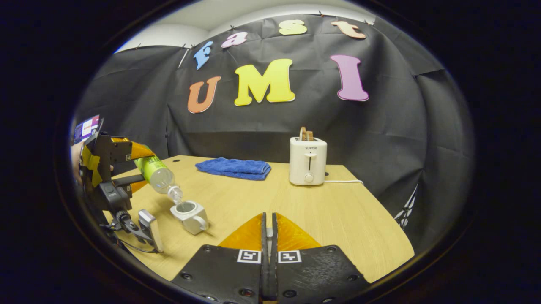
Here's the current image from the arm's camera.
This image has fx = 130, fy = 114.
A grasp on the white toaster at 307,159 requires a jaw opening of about twelve centimetres.
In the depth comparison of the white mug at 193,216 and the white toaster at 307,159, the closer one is the white mug.
